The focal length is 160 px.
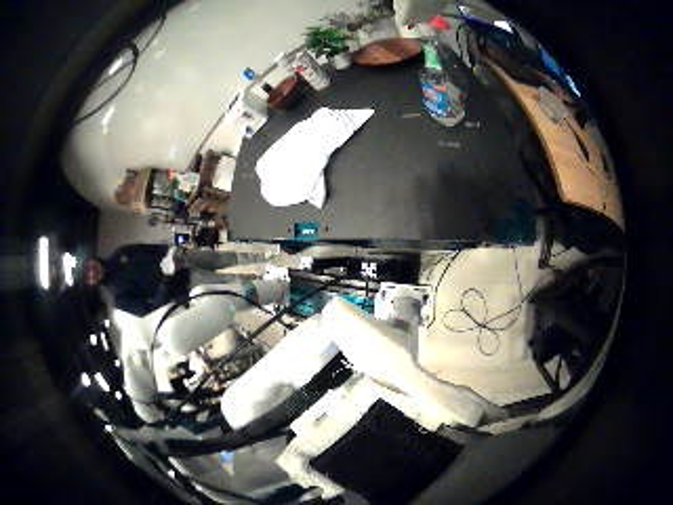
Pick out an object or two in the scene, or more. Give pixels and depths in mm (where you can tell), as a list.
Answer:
- blue label [438,95]
- dark table [421,179]: 297 mm
- green plant [337,32]
- white cloth [312,152]: 398 mm
- cluttered shelf [173,190]

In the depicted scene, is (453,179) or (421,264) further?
(421,264)

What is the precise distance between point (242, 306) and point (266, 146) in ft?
2.148

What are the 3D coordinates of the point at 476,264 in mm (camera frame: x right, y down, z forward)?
(914, 94, 814)

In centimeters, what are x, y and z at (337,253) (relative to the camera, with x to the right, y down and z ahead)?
(1.8, 3.4, 132.8)

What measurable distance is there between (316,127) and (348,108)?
0.132 metres

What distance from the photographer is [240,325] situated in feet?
6.943

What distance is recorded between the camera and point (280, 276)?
59.0 centimetres

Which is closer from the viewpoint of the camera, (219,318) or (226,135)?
(219,318)

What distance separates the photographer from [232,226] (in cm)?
70.2

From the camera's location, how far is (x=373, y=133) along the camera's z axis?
355 millimetres

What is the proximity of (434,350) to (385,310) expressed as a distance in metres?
0.956

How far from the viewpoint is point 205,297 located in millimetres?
300

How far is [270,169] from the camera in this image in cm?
45.4

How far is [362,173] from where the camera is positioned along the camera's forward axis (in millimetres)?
367

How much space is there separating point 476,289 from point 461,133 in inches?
38.90

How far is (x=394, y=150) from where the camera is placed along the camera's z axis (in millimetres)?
327
